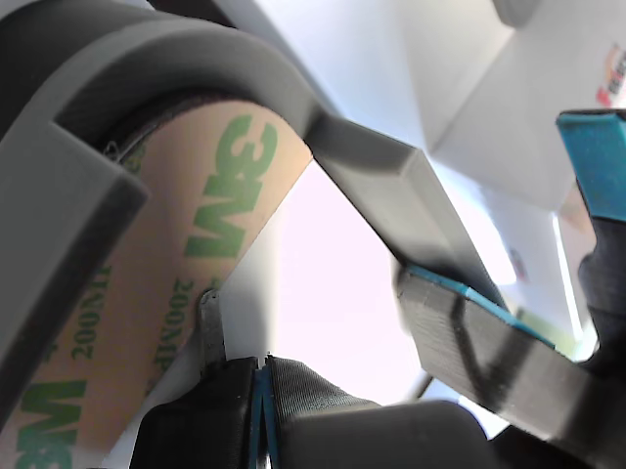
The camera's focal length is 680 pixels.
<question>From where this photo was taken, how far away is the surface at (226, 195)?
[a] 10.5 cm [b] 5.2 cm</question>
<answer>a</answer>
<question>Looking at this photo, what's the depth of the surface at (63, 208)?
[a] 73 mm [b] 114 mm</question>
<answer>a</answer>
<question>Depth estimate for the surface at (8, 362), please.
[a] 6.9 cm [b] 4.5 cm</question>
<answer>a</answer>
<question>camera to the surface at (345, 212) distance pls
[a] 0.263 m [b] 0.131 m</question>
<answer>b</answer>
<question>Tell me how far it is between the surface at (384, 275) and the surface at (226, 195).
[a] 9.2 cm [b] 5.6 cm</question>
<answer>b</answer>
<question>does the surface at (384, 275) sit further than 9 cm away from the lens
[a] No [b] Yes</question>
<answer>b</answer>
